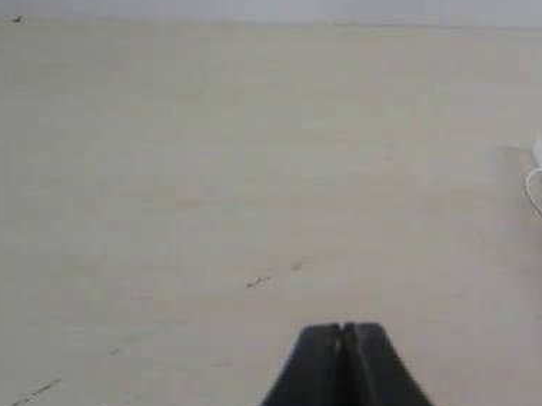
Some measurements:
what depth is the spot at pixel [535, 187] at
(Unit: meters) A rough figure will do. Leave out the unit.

0.45

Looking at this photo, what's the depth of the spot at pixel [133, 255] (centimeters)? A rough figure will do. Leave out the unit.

41

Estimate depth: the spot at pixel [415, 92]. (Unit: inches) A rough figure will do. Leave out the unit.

22

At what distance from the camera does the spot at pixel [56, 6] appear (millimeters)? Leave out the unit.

669

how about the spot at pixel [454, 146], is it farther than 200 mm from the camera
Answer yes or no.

Yes.

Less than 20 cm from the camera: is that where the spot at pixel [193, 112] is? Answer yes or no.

No.

